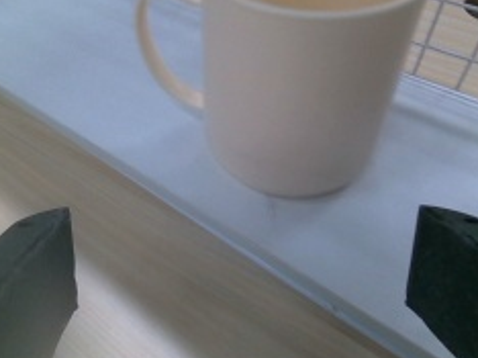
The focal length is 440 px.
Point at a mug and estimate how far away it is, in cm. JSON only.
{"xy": [303, 82], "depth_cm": 15.6}
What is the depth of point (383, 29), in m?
0.143
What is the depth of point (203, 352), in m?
0.179
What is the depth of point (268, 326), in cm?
18.5
